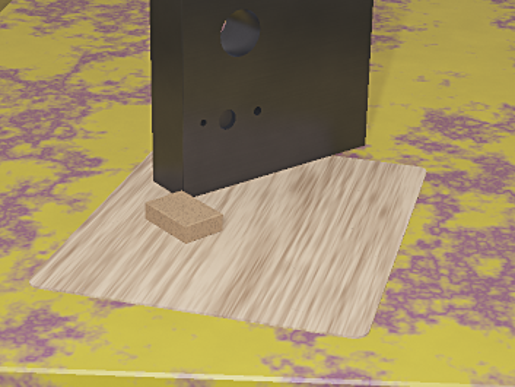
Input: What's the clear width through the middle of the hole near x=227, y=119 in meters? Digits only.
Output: 0.017
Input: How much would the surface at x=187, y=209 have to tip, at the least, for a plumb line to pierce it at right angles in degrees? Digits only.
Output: 0
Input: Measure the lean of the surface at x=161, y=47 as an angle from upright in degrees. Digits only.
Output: 0
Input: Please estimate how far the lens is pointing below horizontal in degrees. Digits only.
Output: 25
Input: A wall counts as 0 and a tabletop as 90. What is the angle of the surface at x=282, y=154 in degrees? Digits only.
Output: 0
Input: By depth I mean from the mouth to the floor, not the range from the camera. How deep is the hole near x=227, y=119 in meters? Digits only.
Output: 0.005
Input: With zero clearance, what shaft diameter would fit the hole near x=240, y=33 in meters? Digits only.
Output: 0.038
